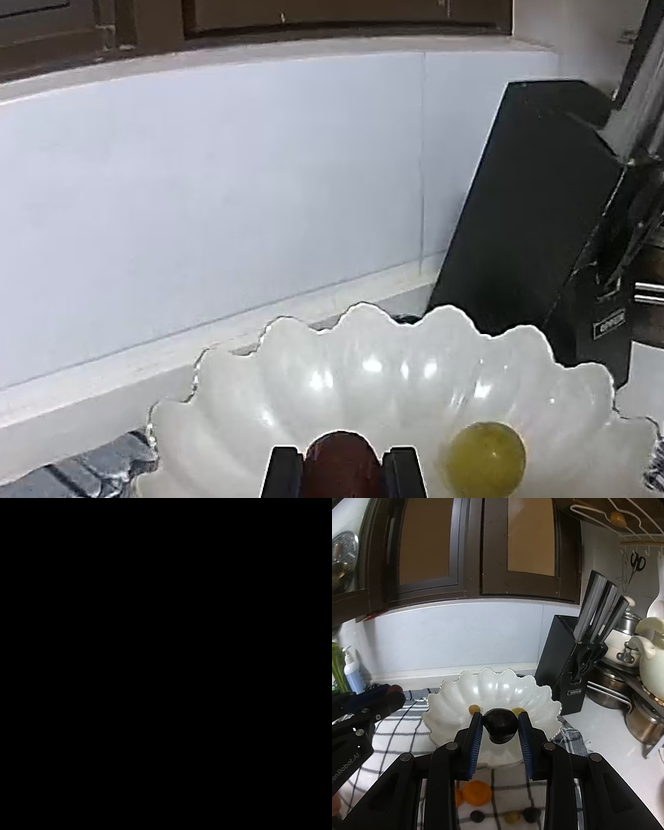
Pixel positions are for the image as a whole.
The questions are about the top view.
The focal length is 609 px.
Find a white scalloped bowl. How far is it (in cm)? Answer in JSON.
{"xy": [250, 390], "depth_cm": 40.3}
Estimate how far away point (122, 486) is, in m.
0.38
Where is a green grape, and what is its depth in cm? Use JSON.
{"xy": [486, 463], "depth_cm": 33.7}
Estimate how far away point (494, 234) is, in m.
0.44
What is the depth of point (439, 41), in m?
0.51
